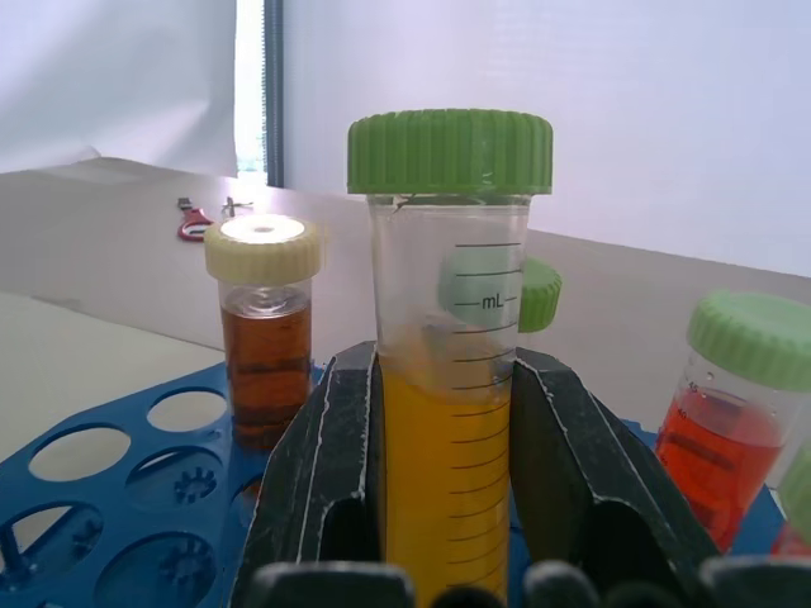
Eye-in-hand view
1. If a depth cutoff kept only the closer of the green cap near 421,151 and the cream cap near 269,250, would the green cap near 421,151 be kept?
Yes
2. Is the green cap near 421,151's pixel column index in the image lower than the cream cap near 269,250's?
No
3. Sweeping a vertical line from the image's left edge toward its right, would it reach the green cap near 421,151 before the cream cap near 269,250?
No
4. If a lamp at the camera lit two equally pale objects, which would get less light, the green cap near 421,151 or the cream cap near 269,250?
The cream cap
